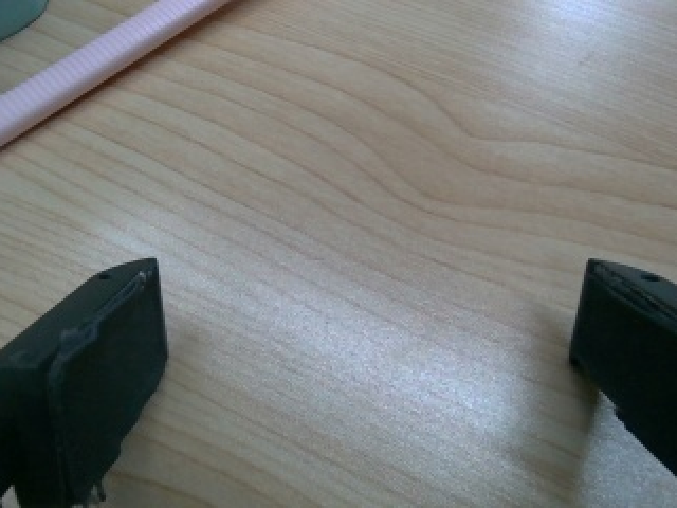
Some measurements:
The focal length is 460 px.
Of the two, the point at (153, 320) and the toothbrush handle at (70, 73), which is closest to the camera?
point at (153, 320)
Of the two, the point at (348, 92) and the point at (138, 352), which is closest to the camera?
point at (138, 352)
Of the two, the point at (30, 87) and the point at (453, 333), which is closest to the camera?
point at (453, 333)
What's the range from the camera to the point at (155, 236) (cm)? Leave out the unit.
11.3
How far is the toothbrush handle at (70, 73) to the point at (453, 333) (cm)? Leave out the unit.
12.7
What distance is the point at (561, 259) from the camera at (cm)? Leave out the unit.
11.3
